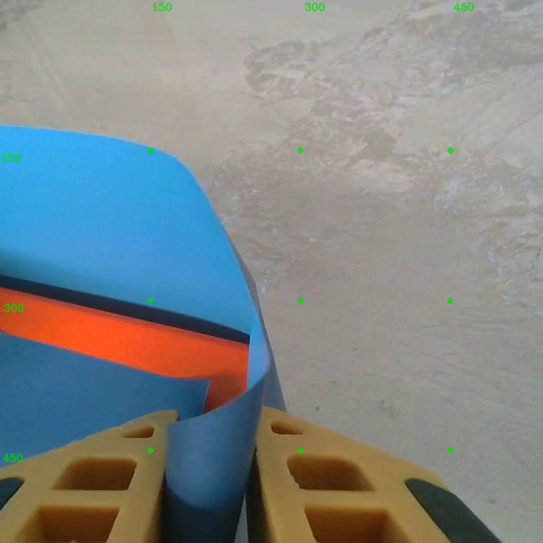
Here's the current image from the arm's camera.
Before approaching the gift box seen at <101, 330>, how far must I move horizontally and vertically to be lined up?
Left by 0.031 meters, up by 0.002 meters.
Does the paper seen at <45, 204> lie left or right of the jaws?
Left.
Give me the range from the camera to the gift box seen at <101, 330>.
0.123 meters.
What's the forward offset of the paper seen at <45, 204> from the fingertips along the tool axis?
0.041 meters.
